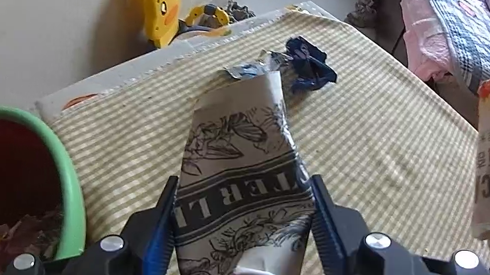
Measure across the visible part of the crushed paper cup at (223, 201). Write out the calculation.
Physical span ≈ 4.6 cm
Endpoints: (172, 214), (309, 181)
Span in the image = sqrt((309 - 172)^2 + (214 - 181)^2) = 141 px
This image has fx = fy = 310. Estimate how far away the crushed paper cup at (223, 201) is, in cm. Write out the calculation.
Distance = focal length * physical span / span in the image = 310 * 4.6 / 141 = 10.1 cm
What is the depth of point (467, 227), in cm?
31.0
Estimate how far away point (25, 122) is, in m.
0.263
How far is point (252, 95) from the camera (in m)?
0.103
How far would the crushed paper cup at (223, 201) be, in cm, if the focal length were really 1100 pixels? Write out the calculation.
Distance = focal length * physical span / span in the image = 1100 * 4.6 / 141 = 35.9 cm
